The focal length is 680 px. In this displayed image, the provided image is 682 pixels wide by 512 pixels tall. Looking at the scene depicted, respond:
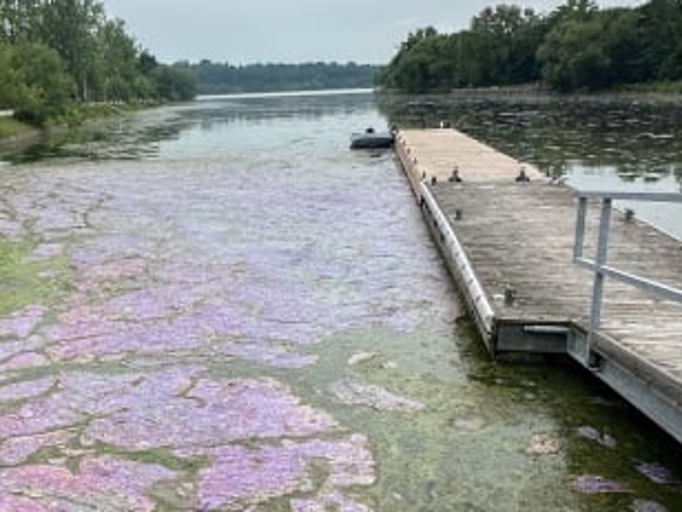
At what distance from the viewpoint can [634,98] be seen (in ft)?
219

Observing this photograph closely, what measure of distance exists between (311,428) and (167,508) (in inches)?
56.4

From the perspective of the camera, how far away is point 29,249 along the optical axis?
405 inches

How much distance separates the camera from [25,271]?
894cm

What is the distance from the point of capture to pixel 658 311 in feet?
20.2

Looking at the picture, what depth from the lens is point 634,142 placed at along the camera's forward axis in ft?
94.2

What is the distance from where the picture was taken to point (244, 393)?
5622 millimetres

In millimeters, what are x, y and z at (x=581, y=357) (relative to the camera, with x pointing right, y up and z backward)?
(1734, -777, -6054)

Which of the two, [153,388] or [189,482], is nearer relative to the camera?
[189,482]

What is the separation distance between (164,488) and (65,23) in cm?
6596

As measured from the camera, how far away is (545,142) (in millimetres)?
30059

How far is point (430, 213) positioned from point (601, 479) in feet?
26.3

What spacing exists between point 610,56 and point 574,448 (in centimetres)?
8239

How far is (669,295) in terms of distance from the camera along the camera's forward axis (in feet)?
14.7

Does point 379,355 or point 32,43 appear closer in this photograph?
point 379,355

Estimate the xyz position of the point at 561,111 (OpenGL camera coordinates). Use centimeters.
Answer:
(1418, 1007, -5281)

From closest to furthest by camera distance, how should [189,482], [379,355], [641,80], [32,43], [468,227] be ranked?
1. [189,482]
2. [379,355]
3. [468,227]
4. [32,43]
5. [641,80]

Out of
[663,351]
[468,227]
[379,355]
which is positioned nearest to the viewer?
[663,351]

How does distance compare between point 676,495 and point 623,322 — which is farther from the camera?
point 623,322

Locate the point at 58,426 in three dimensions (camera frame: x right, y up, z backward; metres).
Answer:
(-2.11, -1.29, -4.81)

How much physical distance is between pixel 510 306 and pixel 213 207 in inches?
357

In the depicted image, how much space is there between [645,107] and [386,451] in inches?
2065

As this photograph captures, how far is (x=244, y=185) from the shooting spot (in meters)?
18.3
